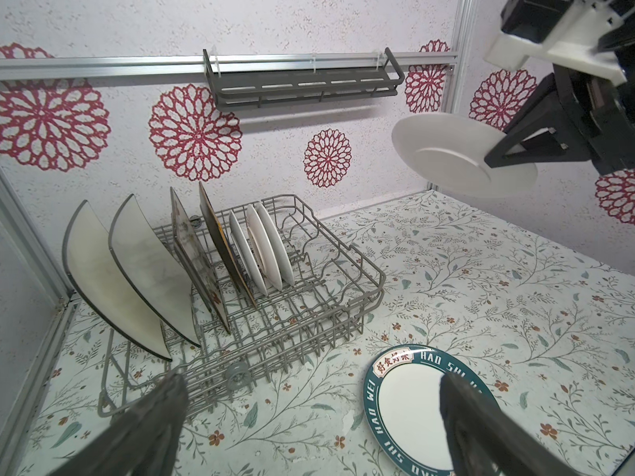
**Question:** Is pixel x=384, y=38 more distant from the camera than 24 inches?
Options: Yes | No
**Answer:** Yes

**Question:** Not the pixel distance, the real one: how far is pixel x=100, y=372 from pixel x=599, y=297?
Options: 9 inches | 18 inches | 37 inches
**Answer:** 37 inches

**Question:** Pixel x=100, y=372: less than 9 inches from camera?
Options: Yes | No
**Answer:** No

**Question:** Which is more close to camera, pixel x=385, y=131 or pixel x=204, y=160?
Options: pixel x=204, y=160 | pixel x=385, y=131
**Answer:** pixel x=204, y=160

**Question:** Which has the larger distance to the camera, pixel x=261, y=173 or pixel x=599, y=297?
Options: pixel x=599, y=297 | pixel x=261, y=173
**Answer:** pixel x=261, y=173

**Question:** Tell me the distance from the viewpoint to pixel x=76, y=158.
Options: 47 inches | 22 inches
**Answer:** 22 inches

